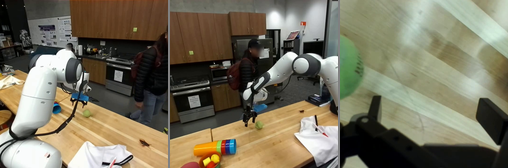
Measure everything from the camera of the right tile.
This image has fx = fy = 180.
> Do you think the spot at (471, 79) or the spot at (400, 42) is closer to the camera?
The spot at (400, 42)
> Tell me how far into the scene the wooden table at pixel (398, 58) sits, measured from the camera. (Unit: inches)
~8.4 inches
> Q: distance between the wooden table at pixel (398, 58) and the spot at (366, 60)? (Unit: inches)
~1.5 inches
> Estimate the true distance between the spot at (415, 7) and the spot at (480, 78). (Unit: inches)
~5.4 inches
